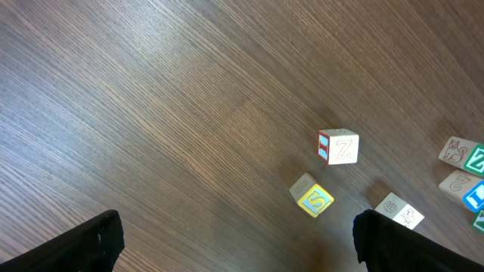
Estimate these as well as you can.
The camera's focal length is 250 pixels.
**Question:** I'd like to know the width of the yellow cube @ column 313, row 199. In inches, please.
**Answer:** 1.6 inches

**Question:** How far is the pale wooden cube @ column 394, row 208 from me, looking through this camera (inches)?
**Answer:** 10.8 inches

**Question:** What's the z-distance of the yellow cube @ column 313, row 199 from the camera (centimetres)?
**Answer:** 25.4 centimetres

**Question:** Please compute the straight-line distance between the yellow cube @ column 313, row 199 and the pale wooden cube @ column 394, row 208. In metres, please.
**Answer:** 0.102 metres

